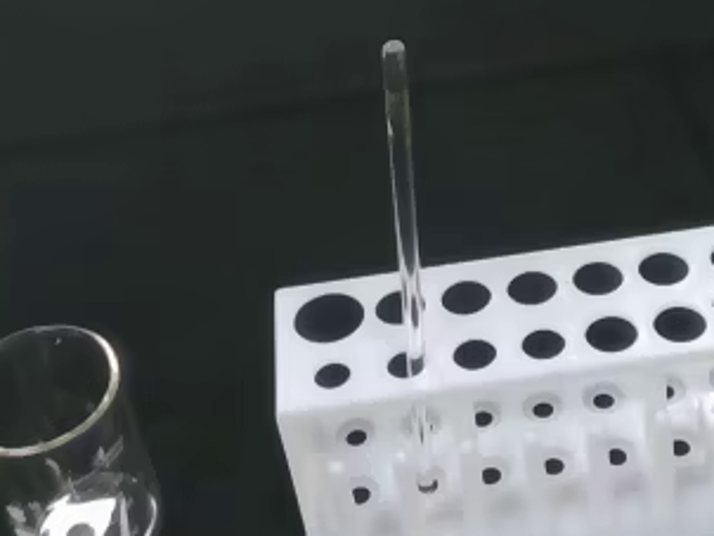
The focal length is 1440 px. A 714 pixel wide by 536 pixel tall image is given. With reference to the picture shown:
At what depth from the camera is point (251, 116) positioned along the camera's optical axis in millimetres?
866

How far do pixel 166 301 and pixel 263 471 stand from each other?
12.8cm

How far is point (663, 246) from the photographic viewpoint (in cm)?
62.0

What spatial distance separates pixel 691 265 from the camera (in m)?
0.609

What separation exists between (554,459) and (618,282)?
0.083 metres

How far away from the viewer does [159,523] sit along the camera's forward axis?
2.183 ft

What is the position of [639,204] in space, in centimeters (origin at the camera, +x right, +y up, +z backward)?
(15.2, 3.4, -76.8)

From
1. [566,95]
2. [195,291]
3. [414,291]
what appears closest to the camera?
[414,291]

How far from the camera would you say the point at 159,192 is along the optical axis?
2.720 feet

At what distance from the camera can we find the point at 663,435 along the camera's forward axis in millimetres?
605

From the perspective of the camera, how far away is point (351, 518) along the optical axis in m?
0.611

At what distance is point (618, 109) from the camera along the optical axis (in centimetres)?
82.6

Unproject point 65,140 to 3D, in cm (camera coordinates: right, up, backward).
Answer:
(-17.3, 7.7, -87.3)

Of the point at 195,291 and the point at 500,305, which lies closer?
the point at 500,305

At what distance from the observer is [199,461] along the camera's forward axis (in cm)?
68.9

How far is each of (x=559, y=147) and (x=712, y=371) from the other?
9.66 inches

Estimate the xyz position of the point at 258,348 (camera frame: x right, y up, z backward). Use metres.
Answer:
(-0.049, -0.040, -0.734)

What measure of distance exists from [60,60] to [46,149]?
0.089 m

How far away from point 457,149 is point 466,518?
26.2cm

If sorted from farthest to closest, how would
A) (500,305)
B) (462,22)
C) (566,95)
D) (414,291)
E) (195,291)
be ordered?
(462,22) > (566,95) > (195,291) > (500,305) > (414,291)

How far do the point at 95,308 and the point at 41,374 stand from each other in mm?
133

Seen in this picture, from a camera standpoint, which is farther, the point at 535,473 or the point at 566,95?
the point at 566,95

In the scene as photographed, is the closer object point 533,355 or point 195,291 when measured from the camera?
point 533,355
